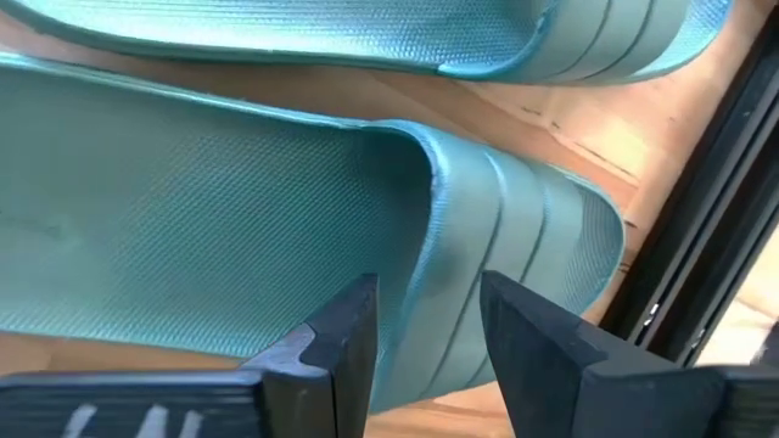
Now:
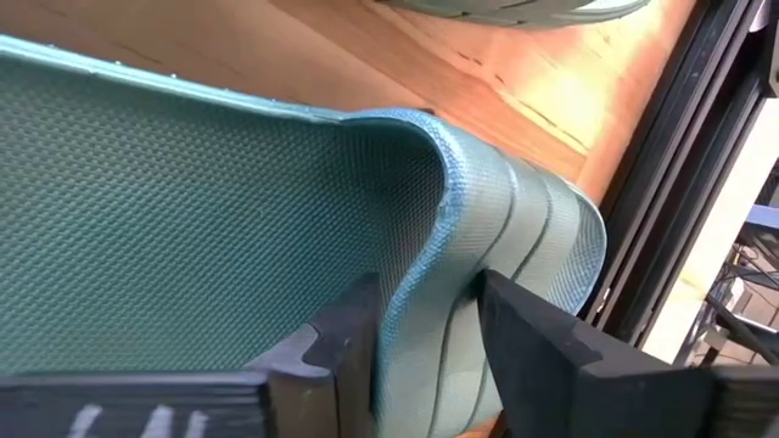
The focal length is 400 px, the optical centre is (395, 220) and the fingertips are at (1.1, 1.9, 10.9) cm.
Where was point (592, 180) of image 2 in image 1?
[643, 207]
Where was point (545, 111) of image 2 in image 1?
[597, 149]
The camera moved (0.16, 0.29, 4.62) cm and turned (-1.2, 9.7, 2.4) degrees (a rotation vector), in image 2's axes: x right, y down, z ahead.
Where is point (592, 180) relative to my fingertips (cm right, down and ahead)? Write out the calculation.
Same point in image 1: (643, 207)
Lens distortion: small
Corrected for the turn = (643, 207) rotated by (1.2, -9.7, -2.4) degrees = (557, 192)
Disparity in x = 557 - 592 = -35 px
Pixels from centre = 557 - 395 = 162 px
Depth = (focal length · move right - pixels from centre · move ahead) / disparity = (400 · 0.16 - 162 · 4.62) / (-35) = (64 - 748.44) / (-35) = -684.44 / (-35) = 19.6 cm
Right of the camera = (x - centre x) · depth / focal length = (592 - 395) · 19.6 / 400 = 9.7 cm
Down from the camera = (y - centre y) · depth / focal length = (180 - 220) · 19.6 / 400 = -2.0 cm
From the fingertips = (right, down, depth) - fingertips = (9.7, -2.0, 19.6) - (1.1, 1.9, 10.9) = (8.6, -3.9, 8.7) cm
Is that point where the fingertips would close? no
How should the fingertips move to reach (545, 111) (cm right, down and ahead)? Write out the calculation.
Same point in image 1: (597, 149)
Lens distortion: small
Corrected for the turn = (597, 149) rotated by (1.2, -9.7, -2.4) degrees = (516, 139)
Disparity in x = 516 - 545 = -29 px
Pixels from centre = 516 - 395 = 121 px
Depth = (focal length · move right - pixels from centre · move ahead) / disparity = (400 · 0.16 - 121 · 4.62) / (-29) = (64 - 559.02) / (-29) = -495.02 / (-29) = 17.1 cm
Right of the camera = (x - centre x) · depth / focal length = (545 - 395) · 17.1 / 400 = 6.4 cm
Down from the camera = (y - centre y) · depth / focal length = (111 - 220) · 17.1 / 400 = -4.7 cm
From the fingertips = (right, down, depth) - fingertips = (6.4, -4.7, 17.1) - (1.1, 1.9, 10.9) = (5.3, -6.6, 6.2) cm
Is that point where the fingertips would close? no
